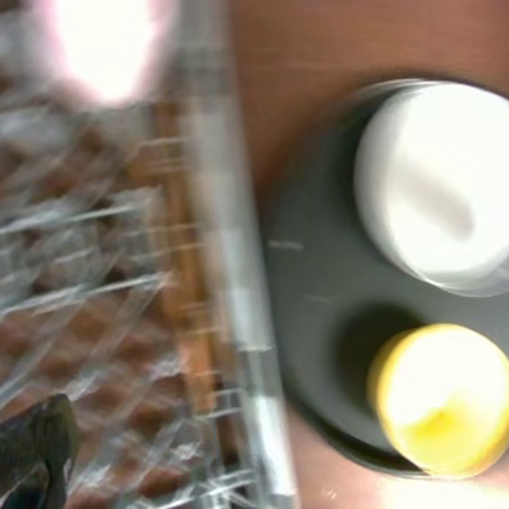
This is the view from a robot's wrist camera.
The forward offset of the yellow bowl located at (x=443, y=383) from the gripper's fingertips along the tool axis is 25.6 centimeters.
The yellow bowl located at (x=443, y=383) is positioned to the gripper's right.
